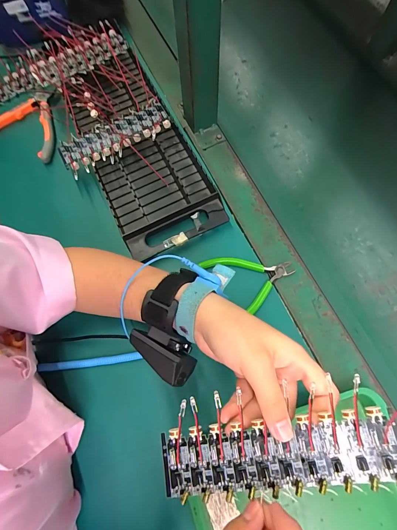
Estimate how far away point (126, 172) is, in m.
0.416
